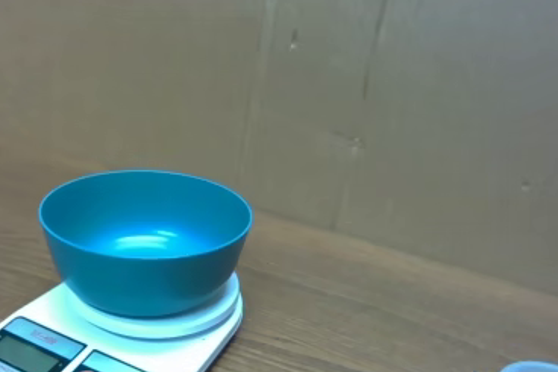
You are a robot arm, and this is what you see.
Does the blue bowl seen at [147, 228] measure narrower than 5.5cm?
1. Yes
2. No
2

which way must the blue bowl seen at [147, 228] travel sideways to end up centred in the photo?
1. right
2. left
1

